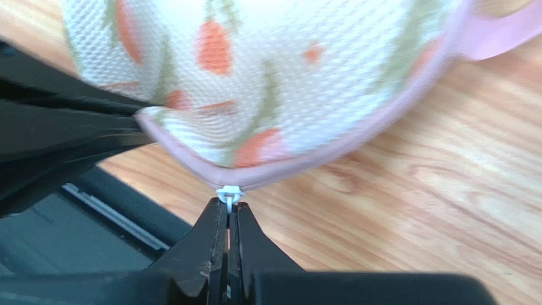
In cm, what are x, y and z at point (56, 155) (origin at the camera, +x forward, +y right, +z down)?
(13.6, -7.9, 0.1)

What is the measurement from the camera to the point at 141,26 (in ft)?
0.527

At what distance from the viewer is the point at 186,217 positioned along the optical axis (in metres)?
0.198

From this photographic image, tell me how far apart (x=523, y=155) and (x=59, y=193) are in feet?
0.770

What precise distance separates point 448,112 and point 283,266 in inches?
4.38

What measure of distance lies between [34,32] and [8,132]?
0.531ft

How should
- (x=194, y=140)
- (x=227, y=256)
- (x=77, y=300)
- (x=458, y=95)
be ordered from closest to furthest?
(x=77, y=300)
(x=227, y=256)
(x=194, y=140)
(x=458, y=95)

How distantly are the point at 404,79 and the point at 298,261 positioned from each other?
10.1 centimetres

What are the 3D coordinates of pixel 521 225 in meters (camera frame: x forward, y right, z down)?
(0.157, 0.095, 0.028)

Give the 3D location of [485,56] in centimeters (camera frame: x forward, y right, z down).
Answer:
(16.0, 8.2, -3.7)

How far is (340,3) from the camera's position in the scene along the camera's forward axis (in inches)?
4.71

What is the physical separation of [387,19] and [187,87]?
0.251 ft

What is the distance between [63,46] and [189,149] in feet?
0.444

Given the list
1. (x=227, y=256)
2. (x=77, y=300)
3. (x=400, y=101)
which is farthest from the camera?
(x=400, y=101)

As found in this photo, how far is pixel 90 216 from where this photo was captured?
217 millimetres

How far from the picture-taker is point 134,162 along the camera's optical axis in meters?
0.206

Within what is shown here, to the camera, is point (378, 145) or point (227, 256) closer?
point (227, 256)

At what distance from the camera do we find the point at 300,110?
4.95 inches

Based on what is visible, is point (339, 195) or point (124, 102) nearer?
point (124, 102)

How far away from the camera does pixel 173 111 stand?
152 mm

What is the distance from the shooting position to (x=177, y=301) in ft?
0.131

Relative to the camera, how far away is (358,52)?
0.118 meters

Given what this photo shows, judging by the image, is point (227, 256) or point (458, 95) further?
point (458, 95)
